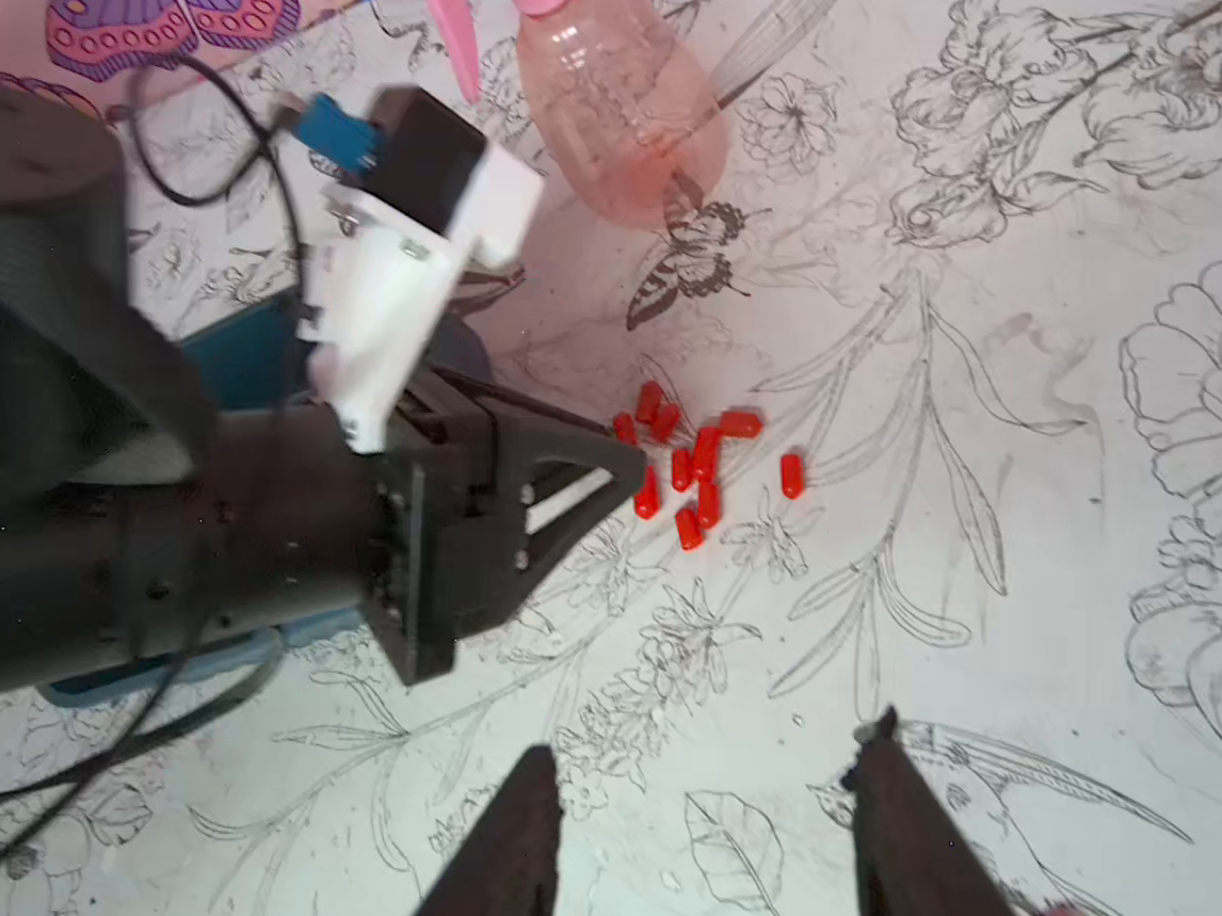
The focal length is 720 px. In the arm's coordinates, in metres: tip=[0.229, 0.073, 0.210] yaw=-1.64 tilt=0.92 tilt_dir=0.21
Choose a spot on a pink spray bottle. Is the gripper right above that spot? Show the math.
Pink spray bottle: at (615, 84)
Going straight down, the gripper lands at: (893, 736)
Error right in the picture ≈ -0.085 m
Error up in the picture ≈ 0.241 m
Picture right, in the arm's axes = (cos(yaw), sin(yaw)) = (cos(-1.64), sin(-1.64)) = (-0.069, -0.998)
Picture up, in the arm's axes = (-sin(yaw), cos(yaw)) = (0.998, -0.069)
Move = error right × picture right + error up × picture up = -0.085 × (-0.069, -0.998) + 0.241 × (0.998, -0.069) = (0.246, 0.068) m
New position = tip + move = (0.229, 0.073) + (0.246, 0.068) = (0.475, 0.141) m
Length of the move = √(0.246² + 0.068²) = 0.255 m
Lined up (within 0.02 m)? 0.255 ≥ 0.02, so no
